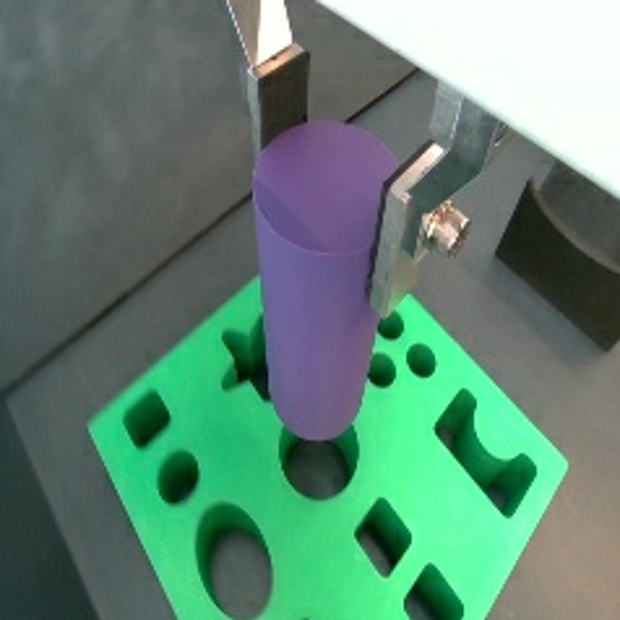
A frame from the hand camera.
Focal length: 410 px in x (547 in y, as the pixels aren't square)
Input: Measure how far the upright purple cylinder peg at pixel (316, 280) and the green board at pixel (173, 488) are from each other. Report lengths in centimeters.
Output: 20.7 centimeters
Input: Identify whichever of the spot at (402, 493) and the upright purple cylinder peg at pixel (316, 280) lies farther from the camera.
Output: the spot at (402, 493)
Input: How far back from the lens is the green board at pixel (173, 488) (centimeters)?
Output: 28.4 centimeters
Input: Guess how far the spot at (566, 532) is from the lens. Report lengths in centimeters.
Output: 30.1 centimeters
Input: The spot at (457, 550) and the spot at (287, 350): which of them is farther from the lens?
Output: the spot at (457, 550)
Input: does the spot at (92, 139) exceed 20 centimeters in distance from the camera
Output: yes
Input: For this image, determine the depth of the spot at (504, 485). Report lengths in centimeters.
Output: 30.1 centimeters
